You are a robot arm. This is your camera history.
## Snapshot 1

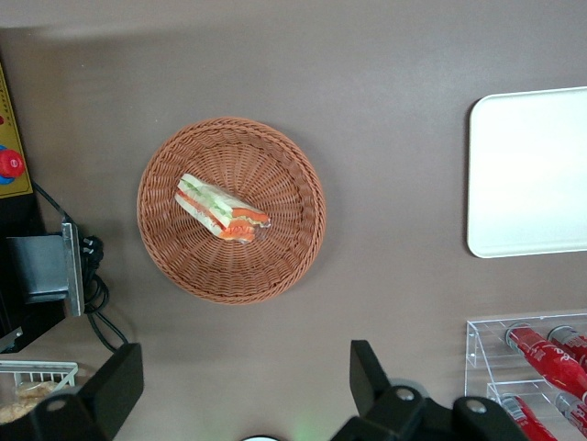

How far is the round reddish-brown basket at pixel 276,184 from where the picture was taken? ~58.3 centimetres
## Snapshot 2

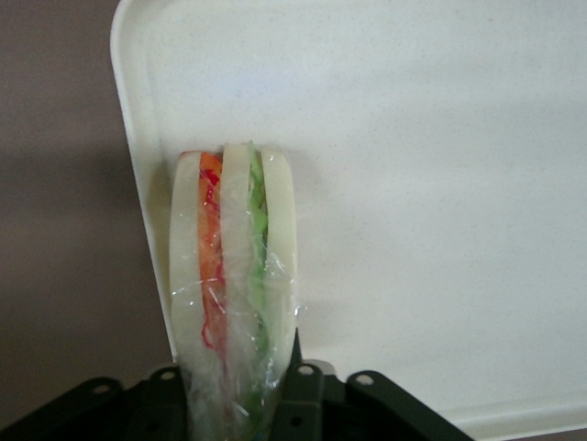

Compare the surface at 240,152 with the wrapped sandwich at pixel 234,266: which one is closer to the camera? the wrapped sandwich at pixel 234,266
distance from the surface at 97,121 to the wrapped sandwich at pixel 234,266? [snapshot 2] ~10.0 centimetres
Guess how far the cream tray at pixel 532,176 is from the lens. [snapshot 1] ~58.2 centimetres
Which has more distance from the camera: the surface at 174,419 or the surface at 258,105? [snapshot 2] the surface at 258,105
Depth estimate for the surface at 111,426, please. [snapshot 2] ~9.9 centimetres
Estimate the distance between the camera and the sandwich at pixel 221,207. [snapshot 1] ~50.9 centimetres
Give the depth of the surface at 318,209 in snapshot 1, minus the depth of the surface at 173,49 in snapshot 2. 39.4 centimetres
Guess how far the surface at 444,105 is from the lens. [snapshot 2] ~17.5 centimetres
